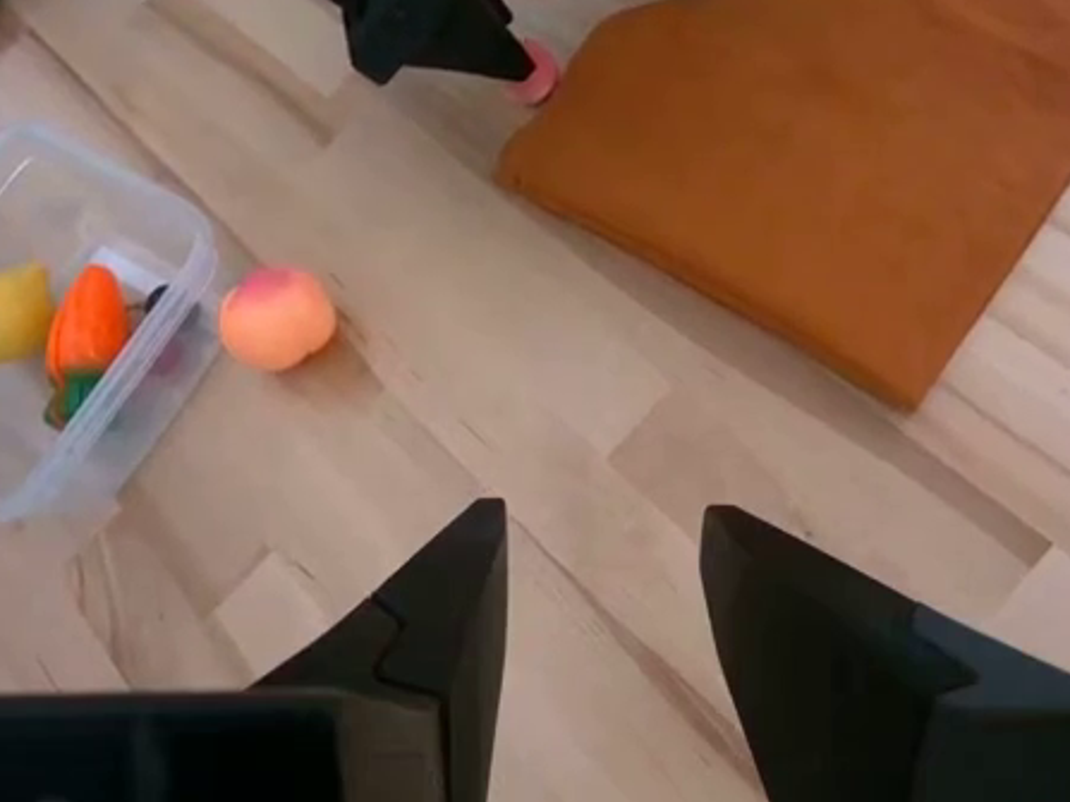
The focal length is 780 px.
Width of the peach-pink ball please.
Answer: 2.0in.
If you measured straight from the peach-pink ball at <276, 310> to the lemon at <5, 312> with a ruler, what would you get?
Answer: 6.4in.
What's the camera depth reading for the lemon?
Answer: 15.9in.
Give the depth of the peach-pink ball relative to the camera.
Answer: 14.2in.
